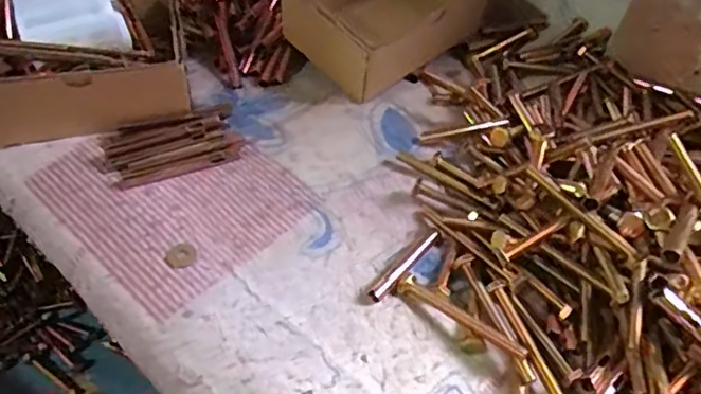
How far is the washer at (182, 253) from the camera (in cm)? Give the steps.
Edge pixels: (164, 256), (197, 256)
Real span ≈ 2.6 cm
Apparent span = 197 - 164 = 33 px
Focal length ≈ 600 px
Depth = focal length * real span / apparent span = 600 * 2.6 / 33 = 47.3 cm
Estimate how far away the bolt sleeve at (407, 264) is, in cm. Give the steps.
Edge pixels: (370, 298), (438, 231)
Real span ≈ 7.5 cm
Apparent span = sqrt((438 - 370)^2 + (298 - 231)^2) = 95 px
Depth = focal length * real span / apparent span = 600 * 7.5 / 95 = 47.4 cm
